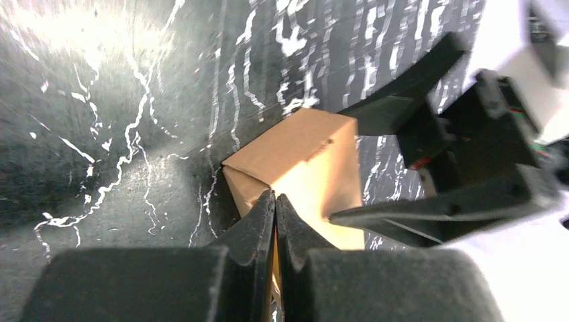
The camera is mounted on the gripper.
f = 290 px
what depth is the spot at pixel 445,172 at
Give it in cm. Roughly is fine.
=> roughly 23 centimetres
At what distance from the camera does the spot at pixel 294,129 appear, in cm? Roughly is fine.
=> roughly 22 centimetres
Which is closest to the camera between the spot at pixel 452,54 and the spot at pixel 324,56?
=> the spot at pixel 452,54
What distance separates the spot at pixel 149,133 from the camera, in cm? Roughly is fine.
=> roughly 16 centimetres
Give the depth of the spot at pixel 513,49 relative to the camera. Give it in cm. Roughly is fine.
=> roughly 56 centimetres
Depth to the spot at pixel 149,154, please. Give it in cm. Roughly is fine.
=> roughly 16 centimetres
Between the spot at pixel 294,129 and the spot at pixel 513,49, what's the distance, in cm? Roughly is fine.
=> roughly 60 centimetres
